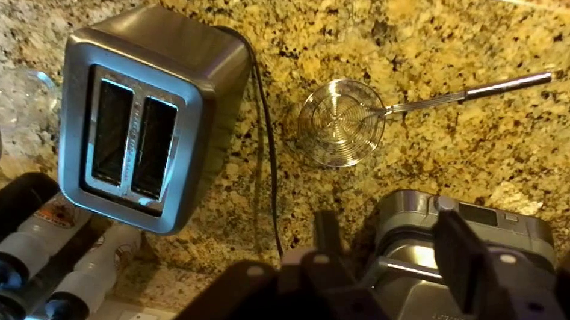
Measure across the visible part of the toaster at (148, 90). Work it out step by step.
Actual size ≈ 31.1 cm
Edges: (111, 217), (172, 11)
Size in pixels = √((172 − 111)² + (217 − 11)²) = 215 px
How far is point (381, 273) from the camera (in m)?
0.68
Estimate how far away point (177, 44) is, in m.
0.57
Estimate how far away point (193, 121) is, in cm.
54.5
